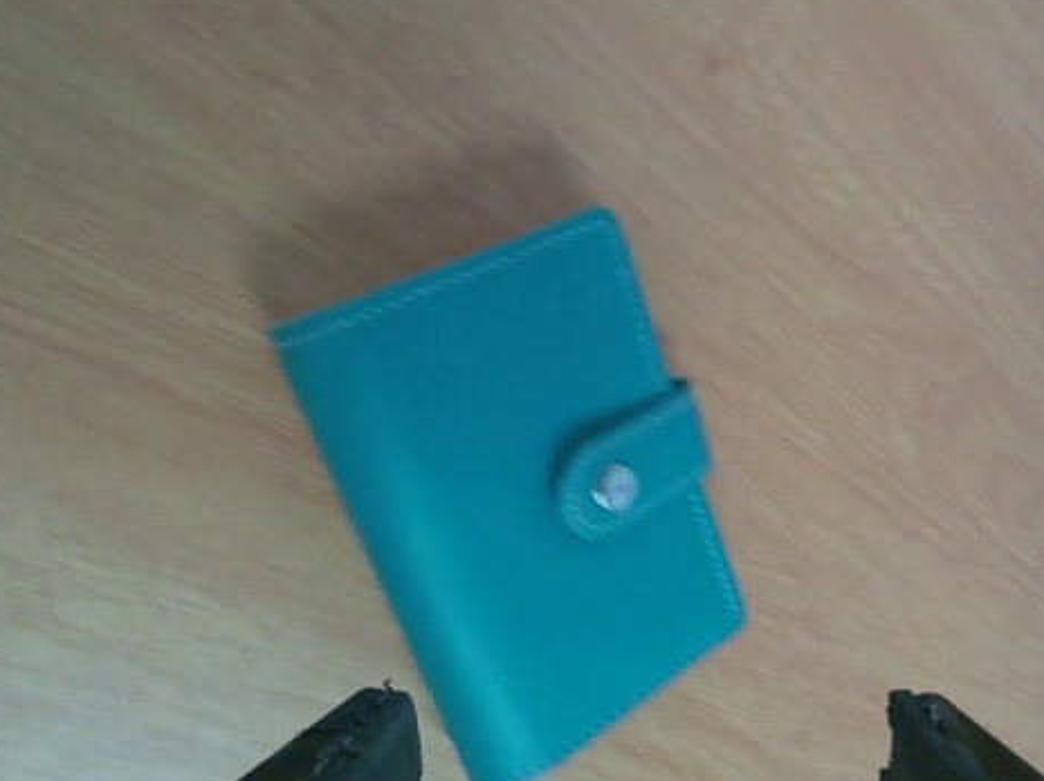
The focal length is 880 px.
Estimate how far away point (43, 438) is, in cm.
14.8
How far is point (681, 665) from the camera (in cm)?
20.0
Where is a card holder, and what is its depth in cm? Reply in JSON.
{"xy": [513, 445], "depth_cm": 17.1}
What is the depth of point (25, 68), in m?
0.140
